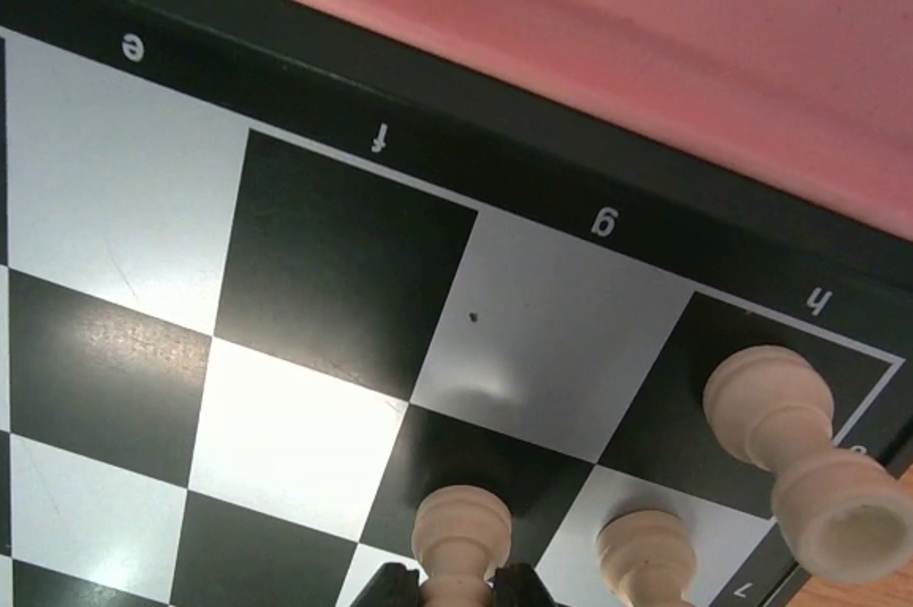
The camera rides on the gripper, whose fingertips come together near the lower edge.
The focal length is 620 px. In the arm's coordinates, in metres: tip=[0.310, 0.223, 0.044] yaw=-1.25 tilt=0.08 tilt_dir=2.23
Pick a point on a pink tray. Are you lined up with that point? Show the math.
Pink tray: pixel (823, 98)
Where the gripper would land: (460, 597)
Offset right in the picture ≈ 0.048 m
Offset up in the picture ≈ 0.069 m
Picture right, in the arm's axes = (cos(yaw), sin(yaw)) = (cos(-1.25), sin(-1.25)) = (0.315, -0.949)
Picture up, in the arm's axes = (-sin(yaw), cos(yaw)) = (0.949, 0.315)
Move = offset right * picture right + offset up * picture up = 0.048 * (0.315, -0.949) + 0.069 * (0.949, 0.315) = (0.081, -0.024) m
New position = tip + move = (0.310, 0.223) + (0.081, -0.024) = (0.391, 0.199) m
Length of the move = sqrt(0.081^2 + (-0.024)^2) = 0.084 m
Lined up (within 0.02 m)? 0.084 >= 0.02, so no
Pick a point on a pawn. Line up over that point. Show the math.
Pawn: pixel (461, 541)
Where the gripper would land: (460, 597)
Offset right in the picture ≈ 0.000 m
Offset up in the picture ≈ 0.009 m
Picture right, in the arm's axes = (cos(yaw), sin(yaw)) = (cos(-1.25), sin(-1.25)) = (0.315, -0.949)
Picture up, in the arm's axes = (-sin(yaw), cos(yaw)) = (0.949, 0.315)
Move = offset right * picture right + offset up * picture up = 0.000 * (0.315, -0.949) + 0.009 * (0.949, 0.315) = (0.009, 0.003) m
New position = tip + move = (0.310, 0.223) + (0.009, 0.003) = (0.319, 0.226) m
Length of the move = sqrt(0.009^2 + 0.003^2) = 0.009 m
Lined up to begin with (within 0.02 m)? 0.009 < 0.02, so yes
